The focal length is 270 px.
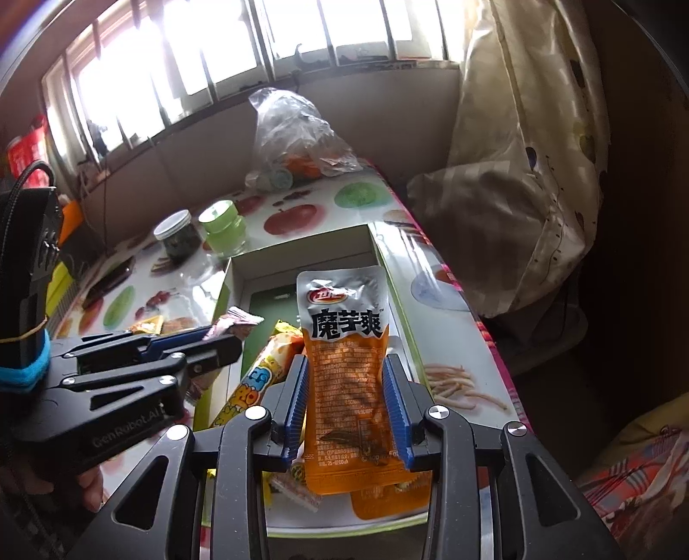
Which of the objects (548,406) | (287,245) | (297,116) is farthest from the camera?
(548,406)

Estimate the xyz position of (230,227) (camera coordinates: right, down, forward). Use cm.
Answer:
(-14.7, -8.5, 31.4)

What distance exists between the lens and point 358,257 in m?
0.267

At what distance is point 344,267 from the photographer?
0.264m

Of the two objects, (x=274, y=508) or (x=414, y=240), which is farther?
(x=414, y=240)

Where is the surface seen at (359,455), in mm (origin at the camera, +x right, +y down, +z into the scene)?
(7, 73, 103)

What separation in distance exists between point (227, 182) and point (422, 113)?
0.489 metres

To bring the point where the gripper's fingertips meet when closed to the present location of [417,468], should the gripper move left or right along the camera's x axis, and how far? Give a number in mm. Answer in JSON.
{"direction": "right", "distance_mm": 21}

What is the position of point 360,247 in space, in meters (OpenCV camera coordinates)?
(0.017, -0.046, 0.264)

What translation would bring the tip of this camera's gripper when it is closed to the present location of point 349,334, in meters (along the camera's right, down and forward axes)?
(0.002, -0.016, 0.006)

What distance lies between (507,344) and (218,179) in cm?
76.9

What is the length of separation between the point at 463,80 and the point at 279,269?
585mm

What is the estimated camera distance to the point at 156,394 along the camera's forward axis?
78 millimetres

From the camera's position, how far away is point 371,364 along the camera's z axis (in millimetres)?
127

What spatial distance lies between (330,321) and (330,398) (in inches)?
1.59

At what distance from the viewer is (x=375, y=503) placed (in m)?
0.107

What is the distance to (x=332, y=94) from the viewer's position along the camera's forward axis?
458mm

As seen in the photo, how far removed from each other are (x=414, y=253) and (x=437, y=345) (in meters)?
0.112

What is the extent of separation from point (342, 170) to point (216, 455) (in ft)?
1.386

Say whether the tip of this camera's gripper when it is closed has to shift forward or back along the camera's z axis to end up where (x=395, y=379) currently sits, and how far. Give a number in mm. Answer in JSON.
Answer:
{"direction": "back", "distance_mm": 29}

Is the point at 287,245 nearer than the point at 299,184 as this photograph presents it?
Yes

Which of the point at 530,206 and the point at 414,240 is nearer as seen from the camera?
the point at 414,240

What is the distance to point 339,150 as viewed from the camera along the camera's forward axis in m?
0.403

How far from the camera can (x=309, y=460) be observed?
0.332 ft

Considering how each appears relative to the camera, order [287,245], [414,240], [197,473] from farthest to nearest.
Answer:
1. [414,240]
2. [287,245]
3. [197,473]

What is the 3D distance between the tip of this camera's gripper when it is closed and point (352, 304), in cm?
3.4

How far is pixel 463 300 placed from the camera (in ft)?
0.685
